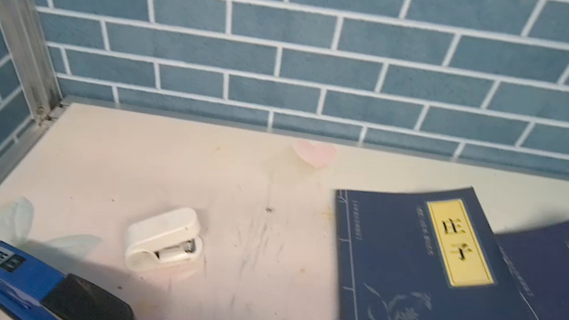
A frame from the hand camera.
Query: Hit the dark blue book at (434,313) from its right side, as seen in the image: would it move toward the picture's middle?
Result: Yes
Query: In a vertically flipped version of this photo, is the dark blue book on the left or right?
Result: Right
